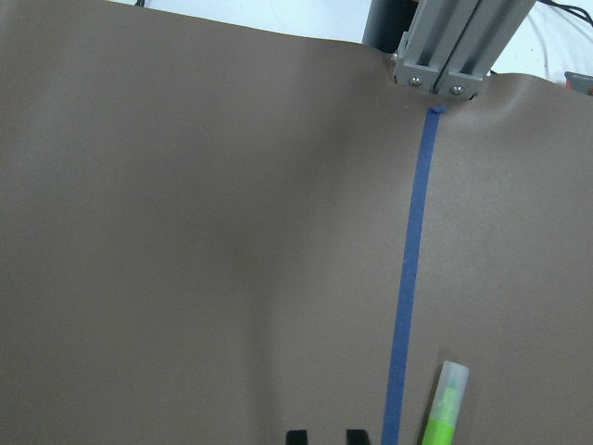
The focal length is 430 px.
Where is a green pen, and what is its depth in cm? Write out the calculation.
Position in the image: (439, 431)
Endpoints: (433, 402), (459, 408)
Size in the image = √((459 − 433)² + (408 − 402)²) = 27 px
True size ≈ 1.5 cm
Depth = focal length × true size / size in the image = 430 × 1.5 / 27 = 23.9 cm
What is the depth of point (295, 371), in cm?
26.7
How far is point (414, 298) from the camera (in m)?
0.285
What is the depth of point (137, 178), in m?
0.307
